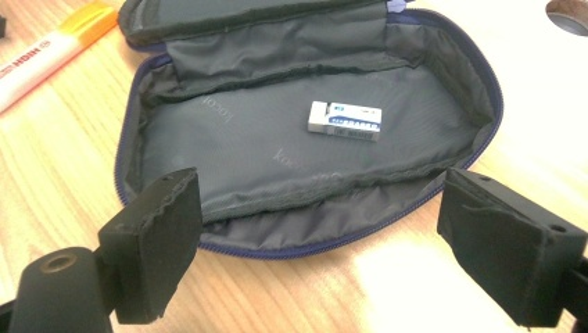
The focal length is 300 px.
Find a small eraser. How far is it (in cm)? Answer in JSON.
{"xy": [337, 120], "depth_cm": 18.4}
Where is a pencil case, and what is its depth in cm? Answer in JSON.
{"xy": [305, 190], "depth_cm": 16.8}
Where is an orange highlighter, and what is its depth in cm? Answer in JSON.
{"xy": [27, 70], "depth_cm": 21.0}
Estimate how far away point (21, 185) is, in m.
0.184
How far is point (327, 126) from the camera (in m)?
0.185
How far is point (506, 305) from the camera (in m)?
0.071
